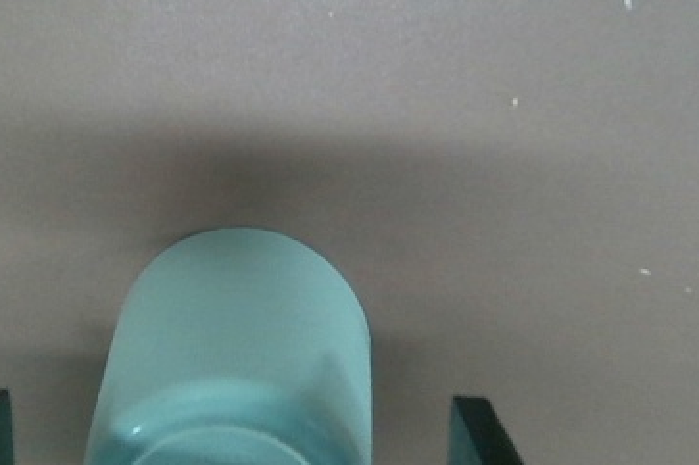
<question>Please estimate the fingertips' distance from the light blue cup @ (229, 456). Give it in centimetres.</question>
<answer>approximately 3 centimetres</answer>
